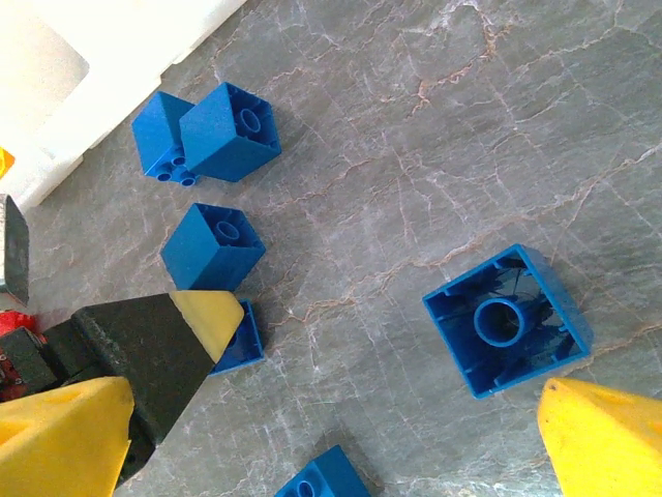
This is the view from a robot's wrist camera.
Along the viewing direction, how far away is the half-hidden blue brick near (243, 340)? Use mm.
About 209 millimetres.
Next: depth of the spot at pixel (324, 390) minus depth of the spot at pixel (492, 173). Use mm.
About 38 millimetres.
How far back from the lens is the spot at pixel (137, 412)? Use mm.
The spot at pixel (137, 412) sits about 147 millimetres away.
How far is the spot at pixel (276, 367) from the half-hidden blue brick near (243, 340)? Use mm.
Around 22 millimetres, point to point.
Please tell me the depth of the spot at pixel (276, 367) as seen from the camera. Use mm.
Approximately 208 millimetres.
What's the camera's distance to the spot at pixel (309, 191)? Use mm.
Estimated at 202 millimetres.
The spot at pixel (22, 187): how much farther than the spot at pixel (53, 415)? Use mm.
By about 253 millimetres.
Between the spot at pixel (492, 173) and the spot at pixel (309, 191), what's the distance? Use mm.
88 millimetres or so.
